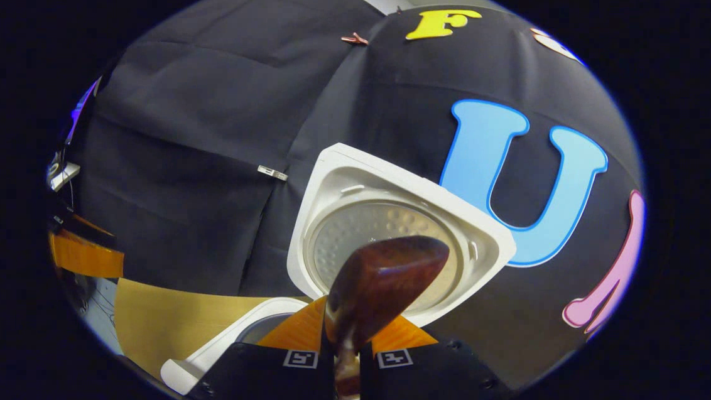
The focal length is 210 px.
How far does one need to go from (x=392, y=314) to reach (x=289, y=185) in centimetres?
60.6

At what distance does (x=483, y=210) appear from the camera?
0.319 m

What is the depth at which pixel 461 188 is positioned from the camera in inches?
13.51

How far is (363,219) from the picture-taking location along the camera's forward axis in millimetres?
201

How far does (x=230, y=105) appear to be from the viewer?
588 mm

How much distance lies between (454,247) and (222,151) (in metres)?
0.765

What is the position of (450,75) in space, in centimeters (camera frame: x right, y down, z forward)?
(20.9, -30.6, 32.1)

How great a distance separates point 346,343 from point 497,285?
368 millimetres

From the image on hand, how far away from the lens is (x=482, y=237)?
164mm

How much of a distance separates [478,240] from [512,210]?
0.189m

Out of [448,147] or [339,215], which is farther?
[448,147]

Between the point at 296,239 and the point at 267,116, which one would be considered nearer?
the point at 296,239

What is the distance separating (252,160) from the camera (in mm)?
647

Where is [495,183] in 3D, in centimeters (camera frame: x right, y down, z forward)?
(25.3, -3.7, 30.2)

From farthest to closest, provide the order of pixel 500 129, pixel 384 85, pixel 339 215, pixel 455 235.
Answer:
pixel 384 85 > pixel 500 129 > pixel 339 215 > pixel 455 235

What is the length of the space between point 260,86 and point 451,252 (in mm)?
822

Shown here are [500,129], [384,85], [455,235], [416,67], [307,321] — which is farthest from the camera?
[384,85]

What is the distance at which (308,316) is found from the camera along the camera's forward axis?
9.9 cm

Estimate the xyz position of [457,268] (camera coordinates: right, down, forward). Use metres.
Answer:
(0.111, 0.081, 0.185)

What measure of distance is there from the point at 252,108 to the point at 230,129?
12.0cm

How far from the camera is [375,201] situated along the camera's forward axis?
0.621ft

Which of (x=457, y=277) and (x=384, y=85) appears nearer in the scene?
(x=457, y=277)

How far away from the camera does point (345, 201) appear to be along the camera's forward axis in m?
0.196
